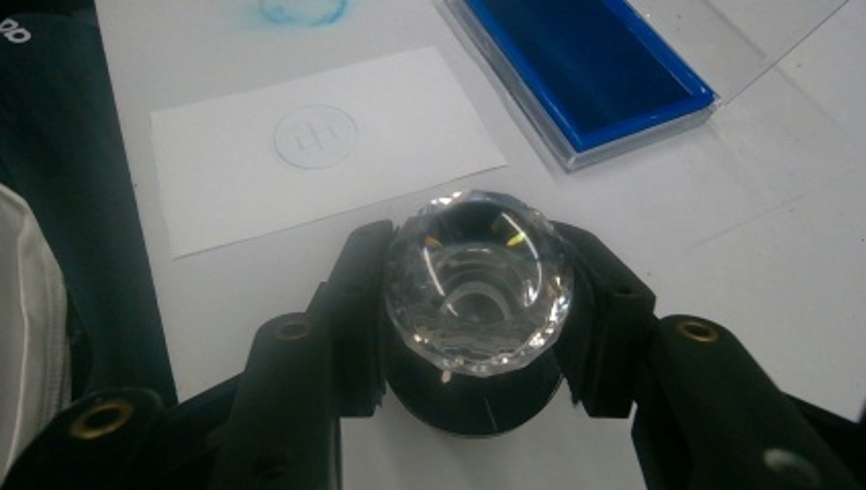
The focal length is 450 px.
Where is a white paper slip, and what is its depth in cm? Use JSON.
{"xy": [286, 154], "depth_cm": 20.4}
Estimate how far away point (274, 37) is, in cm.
23.8
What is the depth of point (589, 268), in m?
0.083
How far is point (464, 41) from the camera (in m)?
0.246
